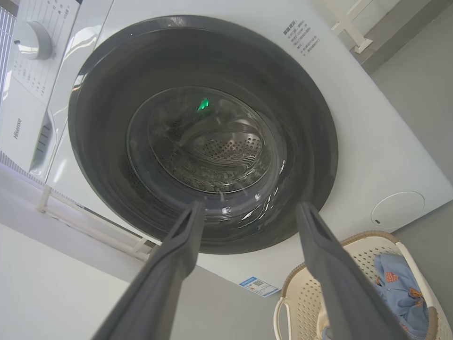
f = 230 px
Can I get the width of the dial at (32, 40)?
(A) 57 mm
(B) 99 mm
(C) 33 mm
A
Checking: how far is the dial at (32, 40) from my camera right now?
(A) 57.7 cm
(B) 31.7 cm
B
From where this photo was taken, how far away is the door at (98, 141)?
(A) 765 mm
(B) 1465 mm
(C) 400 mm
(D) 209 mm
C
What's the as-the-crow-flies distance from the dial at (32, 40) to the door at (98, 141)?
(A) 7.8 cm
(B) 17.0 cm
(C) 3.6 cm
B
